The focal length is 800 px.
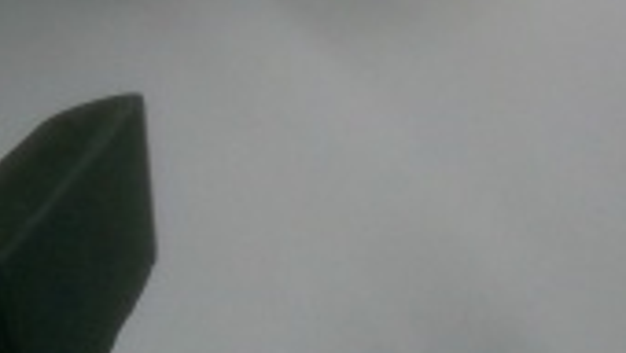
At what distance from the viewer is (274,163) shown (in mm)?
238

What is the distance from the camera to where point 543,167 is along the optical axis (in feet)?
0.718

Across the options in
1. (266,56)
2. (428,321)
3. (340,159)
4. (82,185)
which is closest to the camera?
(82,185)

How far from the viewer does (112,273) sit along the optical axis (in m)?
0.088

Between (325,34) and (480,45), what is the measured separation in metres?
0.053

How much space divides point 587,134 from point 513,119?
2.1 cm

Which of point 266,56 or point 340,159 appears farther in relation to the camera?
point 266,56

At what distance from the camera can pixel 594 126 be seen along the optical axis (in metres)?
0.225

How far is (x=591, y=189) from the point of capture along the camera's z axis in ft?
0.694

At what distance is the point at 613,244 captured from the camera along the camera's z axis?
0.658ft

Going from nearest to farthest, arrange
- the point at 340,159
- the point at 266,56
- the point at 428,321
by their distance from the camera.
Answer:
the point at 428,321 → the point at 340,159 → the point at 266,56

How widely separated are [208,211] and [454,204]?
2.73 inches

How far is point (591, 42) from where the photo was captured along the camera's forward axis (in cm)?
24.6

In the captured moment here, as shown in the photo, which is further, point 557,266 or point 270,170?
point 270,170

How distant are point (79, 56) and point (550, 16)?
0.163 meters

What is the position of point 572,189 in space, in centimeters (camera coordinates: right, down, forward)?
(7.0, 0.3, 21.3)

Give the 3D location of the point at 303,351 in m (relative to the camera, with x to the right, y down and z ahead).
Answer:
(-0.002, 0.042, 0.199)

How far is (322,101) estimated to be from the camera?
0.250m

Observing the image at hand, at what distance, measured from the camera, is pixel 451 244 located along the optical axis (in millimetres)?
209

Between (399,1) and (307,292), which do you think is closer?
(307,292)

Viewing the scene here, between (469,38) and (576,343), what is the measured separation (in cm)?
10.9

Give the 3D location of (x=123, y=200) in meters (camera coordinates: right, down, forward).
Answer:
(-0.021, 0.002, 0.091)
